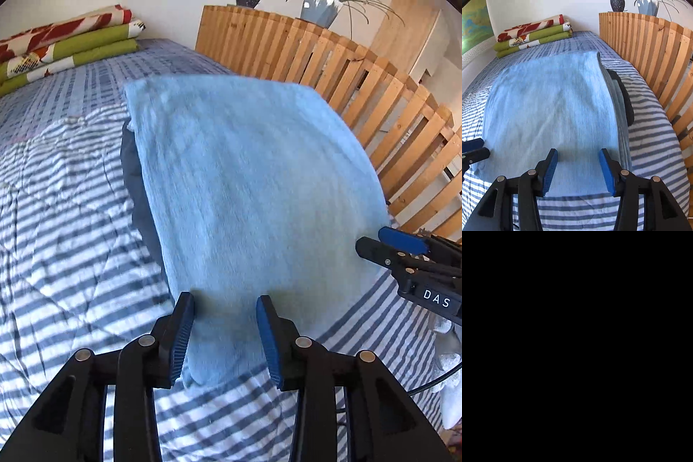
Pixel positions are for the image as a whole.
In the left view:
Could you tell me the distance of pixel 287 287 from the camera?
13.8 cm

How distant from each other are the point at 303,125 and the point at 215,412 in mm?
299

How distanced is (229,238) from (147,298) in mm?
120

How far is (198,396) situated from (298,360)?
15.2cm

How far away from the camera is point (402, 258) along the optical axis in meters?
0.15

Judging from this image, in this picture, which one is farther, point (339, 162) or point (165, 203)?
point (339, 162)

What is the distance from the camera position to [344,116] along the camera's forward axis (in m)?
0.40

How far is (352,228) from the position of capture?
0.17 m

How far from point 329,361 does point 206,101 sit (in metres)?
0.21

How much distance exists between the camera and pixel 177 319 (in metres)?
0.09

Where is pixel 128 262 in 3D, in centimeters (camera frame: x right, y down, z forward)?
(-10.8, 3.2, 21.1)

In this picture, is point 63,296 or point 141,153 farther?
point 63,296

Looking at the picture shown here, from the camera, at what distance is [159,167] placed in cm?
14.2

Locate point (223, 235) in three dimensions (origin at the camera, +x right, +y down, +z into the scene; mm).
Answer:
(-4, 3, 134)

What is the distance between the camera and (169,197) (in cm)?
13.7

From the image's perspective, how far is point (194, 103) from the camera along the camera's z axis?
0.574 ft

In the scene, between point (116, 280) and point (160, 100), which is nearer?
point (160, 100)
